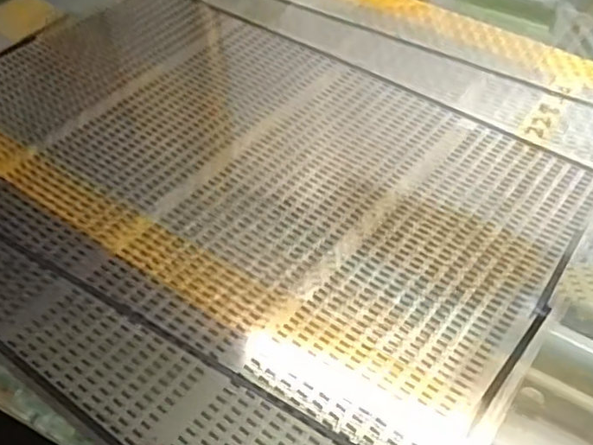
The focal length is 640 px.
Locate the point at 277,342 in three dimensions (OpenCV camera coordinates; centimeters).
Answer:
(-1.0, 6.5, 33.7)

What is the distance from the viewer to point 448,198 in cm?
42.1

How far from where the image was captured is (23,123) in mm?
467

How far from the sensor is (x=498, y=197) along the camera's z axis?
424mm

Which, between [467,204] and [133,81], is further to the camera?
[133,81]

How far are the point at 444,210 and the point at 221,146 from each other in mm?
158

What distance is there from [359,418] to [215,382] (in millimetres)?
75

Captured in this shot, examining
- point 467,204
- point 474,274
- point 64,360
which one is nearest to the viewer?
point 64,360

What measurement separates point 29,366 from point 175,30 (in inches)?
12.98

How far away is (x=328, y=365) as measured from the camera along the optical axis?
328 mm

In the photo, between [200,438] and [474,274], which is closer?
[200,438]

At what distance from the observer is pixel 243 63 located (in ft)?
1.737

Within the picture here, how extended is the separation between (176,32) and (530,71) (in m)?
0.287

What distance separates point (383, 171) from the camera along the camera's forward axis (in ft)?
1.435

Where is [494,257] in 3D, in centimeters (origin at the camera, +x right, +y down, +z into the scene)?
(11.7, 2.2, 38.7)

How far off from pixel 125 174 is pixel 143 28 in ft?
0.594

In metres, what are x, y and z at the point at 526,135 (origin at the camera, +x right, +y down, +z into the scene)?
(0.162, -0.060, 0.470)

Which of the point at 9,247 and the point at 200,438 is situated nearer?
the point at 200,438

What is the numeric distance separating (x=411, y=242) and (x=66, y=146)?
0.246 meters

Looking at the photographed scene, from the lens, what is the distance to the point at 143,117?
47.9 centimetres

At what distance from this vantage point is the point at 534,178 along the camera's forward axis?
0.438 m

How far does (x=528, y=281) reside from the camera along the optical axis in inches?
14.71

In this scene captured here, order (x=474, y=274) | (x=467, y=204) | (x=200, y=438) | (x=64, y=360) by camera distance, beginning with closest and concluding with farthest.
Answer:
(x=200, y=438), (x=64, y=360), (x=474, y=274), (x=467, y=204)
